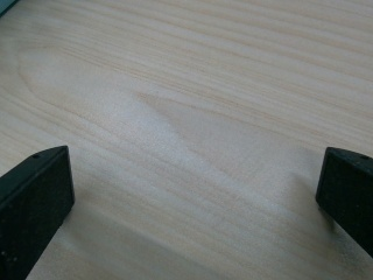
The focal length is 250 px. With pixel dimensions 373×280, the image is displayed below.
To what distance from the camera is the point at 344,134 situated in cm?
14.7

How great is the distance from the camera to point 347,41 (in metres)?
0.177

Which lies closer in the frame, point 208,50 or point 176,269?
point 176,269

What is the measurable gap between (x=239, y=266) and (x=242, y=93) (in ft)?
0.315

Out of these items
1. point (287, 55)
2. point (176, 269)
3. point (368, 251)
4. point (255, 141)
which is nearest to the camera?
point (368, 251)

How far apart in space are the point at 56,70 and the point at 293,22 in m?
0.168

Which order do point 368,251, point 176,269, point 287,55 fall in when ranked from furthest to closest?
1. point 287,55
2. point 176,269
3. point 368,251

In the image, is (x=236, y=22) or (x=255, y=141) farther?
(x=236, y=22)

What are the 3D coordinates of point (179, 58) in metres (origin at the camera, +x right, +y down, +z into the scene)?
(-0.005, -0.054, 0.169)

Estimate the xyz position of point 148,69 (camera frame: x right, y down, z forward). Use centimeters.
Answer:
(-2.5, -4.6, 16.5)

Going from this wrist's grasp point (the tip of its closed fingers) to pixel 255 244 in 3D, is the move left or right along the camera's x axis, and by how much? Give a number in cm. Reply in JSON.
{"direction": "right", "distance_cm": 3.0}

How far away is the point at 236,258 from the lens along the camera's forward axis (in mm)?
119

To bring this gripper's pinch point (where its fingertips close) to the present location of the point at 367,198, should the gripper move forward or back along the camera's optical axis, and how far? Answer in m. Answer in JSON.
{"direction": "back", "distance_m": 0.032}

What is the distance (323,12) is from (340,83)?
0.210 ft

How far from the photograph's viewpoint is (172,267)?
0.116 metres

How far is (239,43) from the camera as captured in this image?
17.5 cm

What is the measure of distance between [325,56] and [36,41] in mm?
200

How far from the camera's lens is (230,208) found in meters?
0.128

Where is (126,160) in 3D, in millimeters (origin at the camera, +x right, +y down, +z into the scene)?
(-33, 11, 138)

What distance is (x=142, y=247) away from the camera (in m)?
0.120

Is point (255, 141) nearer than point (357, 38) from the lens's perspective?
Yes

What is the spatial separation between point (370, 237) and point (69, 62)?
18.1 centimetres

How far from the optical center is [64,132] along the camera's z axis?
145 millimetres

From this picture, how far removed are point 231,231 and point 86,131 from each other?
0.097 metres

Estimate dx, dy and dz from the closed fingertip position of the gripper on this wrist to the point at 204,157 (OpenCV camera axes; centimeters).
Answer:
(0.7, 0.1, 2.7)

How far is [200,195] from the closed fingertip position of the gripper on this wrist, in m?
0.027

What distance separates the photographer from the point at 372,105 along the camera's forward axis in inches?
6.10
